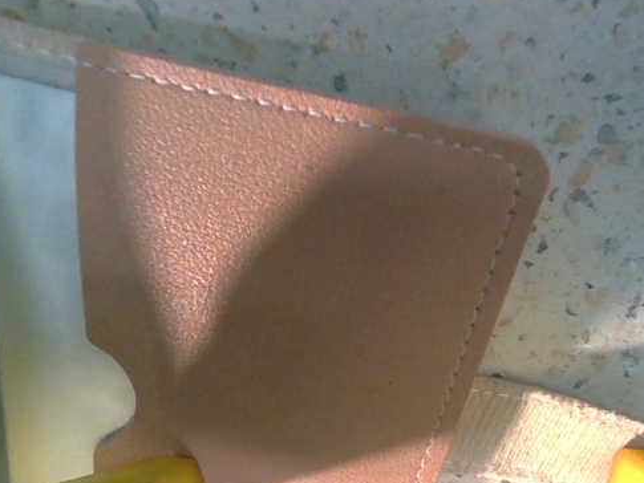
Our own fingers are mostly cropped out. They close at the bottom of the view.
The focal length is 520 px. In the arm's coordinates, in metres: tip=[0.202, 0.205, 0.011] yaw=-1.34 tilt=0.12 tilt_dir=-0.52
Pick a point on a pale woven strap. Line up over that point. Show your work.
Pale woven strap: pixel (563, 439)
Where the gripper would land: (398, 478)
Error right in the picture ≈ 0.030 m
Error up in the picture ≈ 0.005 m
Picture right, in the arm's axes = (cos(yaw), sin(yaw)) = (cos(-1.34), sin(-1.34)) = (0.229, -0.973)
Picture up, in the arm's axes = (-sin(yaw), cos(yaw)) = (0.973, 0.229)
Move = error right × picture right + error up × picture up = 0.030 × (0.229, -0.973) + 0.005 × (0.973, 0.229) = (0.012, -0.028) m
Goal = tip + move = (0.202, 0.205) + (0.012, -0.028) = (0.214, 0.177) m
Length of the move = √(0.012² + (-0.028)²) = 0.030 m
Lined up before moving (within 0.02 m)? 0.030 ≥ 0.02, so no
